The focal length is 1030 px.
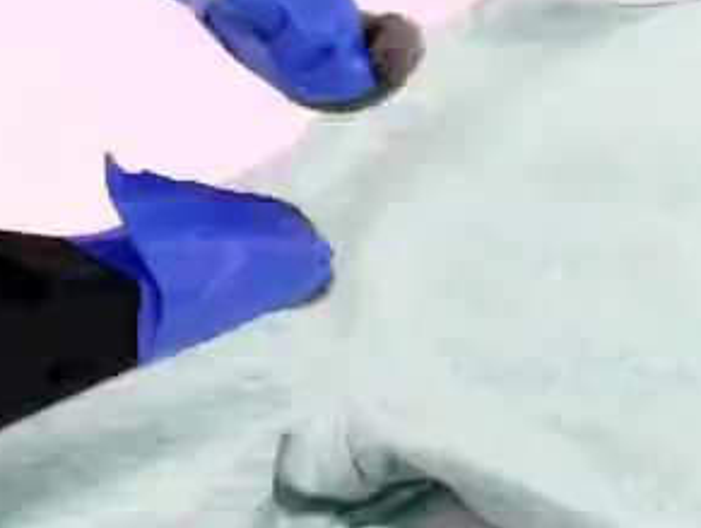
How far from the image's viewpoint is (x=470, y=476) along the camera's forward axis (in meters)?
0.137

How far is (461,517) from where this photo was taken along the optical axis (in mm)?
142

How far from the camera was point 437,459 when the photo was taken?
0.460 feet

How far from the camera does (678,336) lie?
15.8cm

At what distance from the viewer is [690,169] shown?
0.203 m

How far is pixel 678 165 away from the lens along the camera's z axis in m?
0.206

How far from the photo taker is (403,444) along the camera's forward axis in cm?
14.2

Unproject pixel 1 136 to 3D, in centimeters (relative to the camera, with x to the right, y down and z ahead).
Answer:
(-12.1, -4.9, 37.5)

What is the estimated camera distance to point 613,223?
7.60 inches

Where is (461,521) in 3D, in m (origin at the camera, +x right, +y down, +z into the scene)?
(0.015, 0.039, 0.141)

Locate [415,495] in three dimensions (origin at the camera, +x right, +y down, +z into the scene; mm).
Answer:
(9, 36, 145)

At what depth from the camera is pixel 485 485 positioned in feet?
0.445
